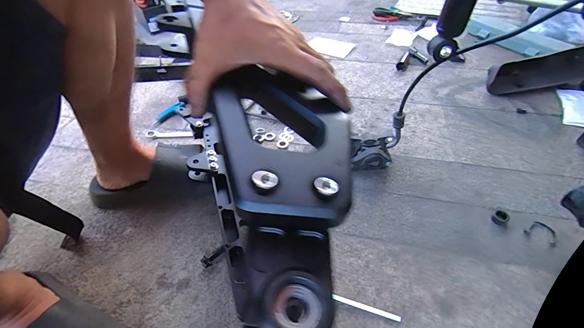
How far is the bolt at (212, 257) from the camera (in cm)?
44.6
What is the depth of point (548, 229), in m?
0.46
